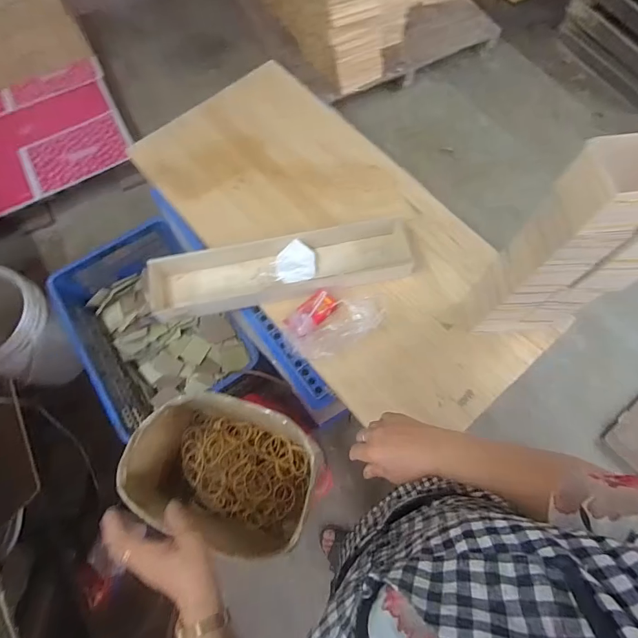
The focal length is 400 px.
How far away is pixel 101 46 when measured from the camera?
200.4 centimetres

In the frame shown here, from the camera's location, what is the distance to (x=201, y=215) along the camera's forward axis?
42.86 inches

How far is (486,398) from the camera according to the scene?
0.905m

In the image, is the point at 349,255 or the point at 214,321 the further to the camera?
the point at 214,321

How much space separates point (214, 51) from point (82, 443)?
6.921 feet

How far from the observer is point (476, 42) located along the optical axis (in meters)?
1.808

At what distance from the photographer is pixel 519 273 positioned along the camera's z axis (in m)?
0.698

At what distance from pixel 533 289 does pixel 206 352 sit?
1011mm

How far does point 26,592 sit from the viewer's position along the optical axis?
3.430 ft

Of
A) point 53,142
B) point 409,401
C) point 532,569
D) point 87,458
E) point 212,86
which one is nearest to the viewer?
point 532,569

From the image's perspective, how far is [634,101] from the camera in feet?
5.648

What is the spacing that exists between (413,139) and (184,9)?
138.7cm

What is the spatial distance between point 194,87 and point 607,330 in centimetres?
186.3

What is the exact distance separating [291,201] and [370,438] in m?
0.817

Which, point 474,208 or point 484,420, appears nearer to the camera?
point 484,420

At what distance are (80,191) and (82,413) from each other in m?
0.896

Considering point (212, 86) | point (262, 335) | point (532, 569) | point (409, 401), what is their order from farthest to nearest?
1. point (212, 86)
2. point (262, 335)
3. point (409, 401)
4. point (532, 569)

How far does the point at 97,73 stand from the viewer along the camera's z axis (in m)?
1.706

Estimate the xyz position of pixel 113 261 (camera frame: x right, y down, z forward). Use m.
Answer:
(-0.675, -0.190, 1.307)

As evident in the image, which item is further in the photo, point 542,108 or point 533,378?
point 542,108

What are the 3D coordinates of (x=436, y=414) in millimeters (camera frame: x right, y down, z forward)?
(262, 213, 885)

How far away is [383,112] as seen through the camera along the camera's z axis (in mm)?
1764

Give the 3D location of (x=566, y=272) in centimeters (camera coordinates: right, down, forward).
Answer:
(41.4, -7.7, 66.6)
